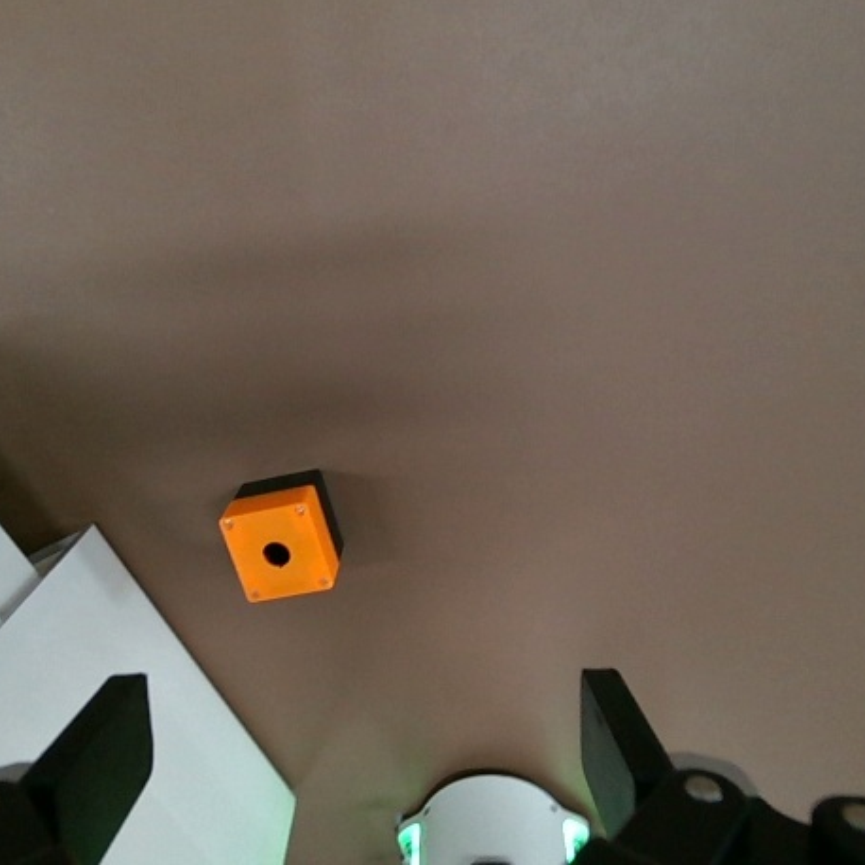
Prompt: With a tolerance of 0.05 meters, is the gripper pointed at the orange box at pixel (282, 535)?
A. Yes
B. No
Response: B.

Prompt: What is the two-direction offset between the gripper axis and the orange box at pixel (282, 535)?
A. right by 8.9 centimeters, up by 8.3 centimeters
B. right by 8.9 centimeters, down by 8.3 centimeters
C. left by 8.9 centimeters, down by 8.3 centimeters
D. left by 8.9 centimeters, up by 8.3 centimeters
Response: C.

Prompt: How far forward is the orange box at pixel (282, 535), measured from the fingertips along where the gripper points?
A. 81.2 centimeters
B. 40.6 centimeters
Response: B.

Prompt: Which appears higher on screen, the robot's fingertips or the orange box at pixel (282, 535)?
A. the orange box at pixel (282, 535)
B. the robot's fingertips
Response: A.

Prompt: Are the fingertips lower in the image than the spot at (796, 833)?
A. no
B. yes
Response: A.

